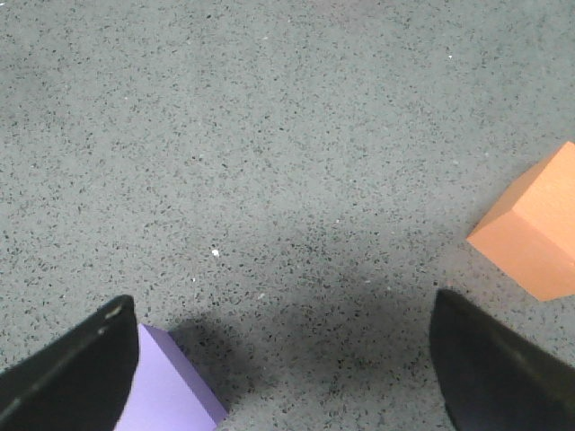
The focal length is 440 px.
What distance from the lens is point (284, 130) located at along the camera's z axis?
32.0cm

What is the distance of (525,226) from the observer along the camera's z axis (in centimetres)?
24.1

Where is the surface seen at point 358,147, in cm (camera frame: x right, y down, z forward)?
(5.3, -4.1, 31.9)

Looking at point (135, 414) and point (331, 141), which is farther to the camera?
point (331, 141)

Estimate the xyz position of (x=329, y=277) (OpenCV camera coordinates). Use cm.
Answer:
(2.9, 4.6, 28.5)

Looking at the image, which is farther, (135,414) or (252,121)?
(252,121)

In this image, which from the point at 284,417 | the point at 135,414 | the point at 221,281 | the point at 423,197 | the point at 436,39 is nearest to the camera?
the point at 135,414

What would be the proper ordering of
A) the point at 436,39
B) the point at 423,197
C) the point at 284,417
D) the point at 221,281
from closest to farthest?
the point at 284,417 < the point at 221,281 < the point at 423,197 < the point at 436,39

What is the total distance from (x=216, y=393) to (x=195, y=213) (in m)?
0.112

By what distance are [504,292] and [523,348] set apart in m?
0.224

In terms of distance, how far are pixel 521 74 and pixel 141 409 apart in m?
0.348

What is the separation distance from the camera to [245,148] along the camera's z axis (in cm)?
31.3

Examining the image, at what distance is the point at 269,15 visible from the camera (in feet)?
1.167

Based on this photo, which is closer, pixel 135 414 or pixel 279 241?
pixel 135 414

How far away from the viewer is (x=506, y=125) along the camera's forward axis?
331 millimetres

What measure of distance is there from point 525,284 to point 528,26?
0.219 metres

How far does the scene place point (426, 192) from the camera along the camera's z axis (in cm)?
30.9

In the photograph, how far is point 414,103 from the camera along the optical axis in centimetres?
33.4

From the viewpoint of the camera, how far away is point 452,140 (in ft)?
1.063

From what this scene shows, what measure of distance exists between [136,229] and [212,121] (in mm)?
93

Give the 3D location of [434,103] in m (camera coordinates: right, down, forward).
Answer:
(0.113, -0.076, 0.335)

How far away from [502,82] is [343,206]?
0.542 feet

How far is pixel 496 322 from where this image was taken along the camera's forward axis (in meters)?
0.097
